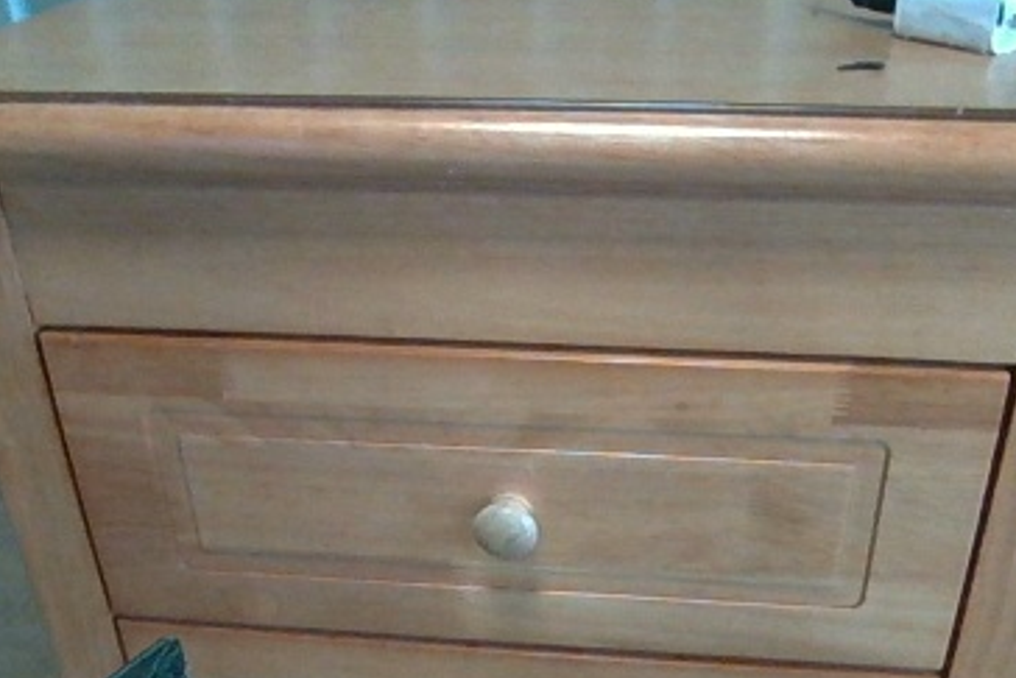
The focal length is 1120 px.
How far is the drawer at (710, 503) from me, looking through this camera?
Around 0.44 metres.
